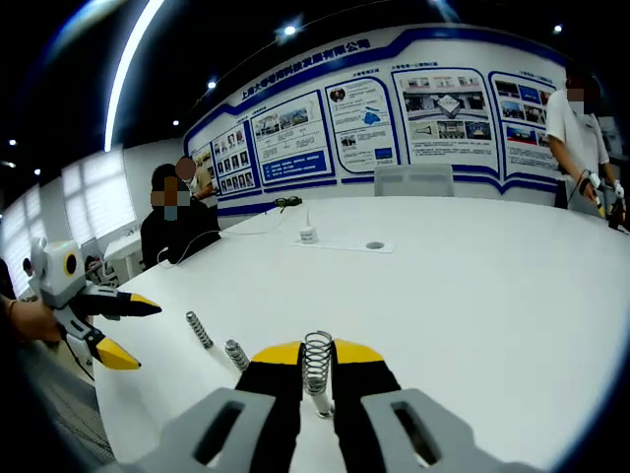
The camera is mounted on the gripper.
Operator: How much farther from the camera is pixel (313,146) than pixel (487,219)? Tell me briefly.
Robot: From the viewpoint, pixel (313,146) is farther than pixel (487,219) by approximately 1.791 meters.
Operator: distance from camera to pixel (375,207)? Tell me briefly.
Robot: From the viewpoint of this photo, pixel (375,207) is 0.789 meters away.
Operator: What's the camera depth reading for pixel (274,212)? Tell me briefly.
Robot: Measured from the camera, pixel (274,212) is 1.028 meters away.
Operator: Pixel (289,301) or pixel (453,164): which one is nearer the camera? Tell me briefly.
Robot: Between pixel (289,301) and pixel (453,164), the one closer to the camera is pixel (289,301).
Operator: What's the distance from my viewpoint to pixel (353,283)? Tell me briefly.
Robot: In this image, the depth of pixel (353,283) is roughly 0.330 meters.
